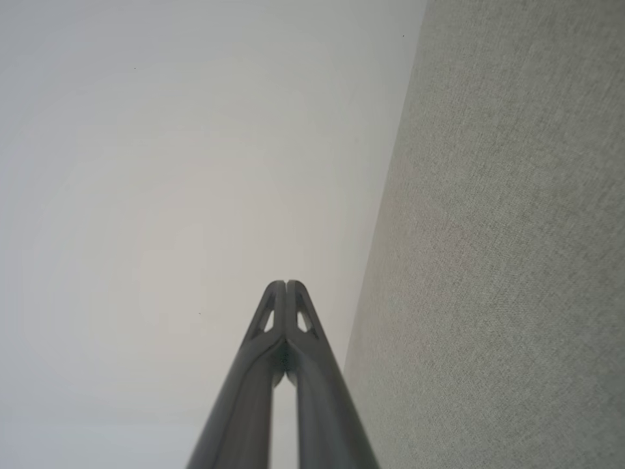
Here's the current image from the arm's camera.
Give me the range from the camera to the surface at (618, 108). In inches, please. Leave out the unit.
4.9

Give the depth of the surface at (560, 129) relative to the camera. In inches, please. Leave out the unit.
5.8

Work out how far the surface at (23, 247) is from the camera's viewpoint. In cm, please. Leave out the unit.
51.0

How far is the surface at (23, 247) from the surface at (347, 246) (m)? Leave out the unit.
0.585

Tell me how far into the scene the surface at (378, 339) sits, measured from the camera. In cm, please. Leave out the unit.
39.3

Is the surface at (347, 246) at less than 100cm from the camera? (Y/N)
Y

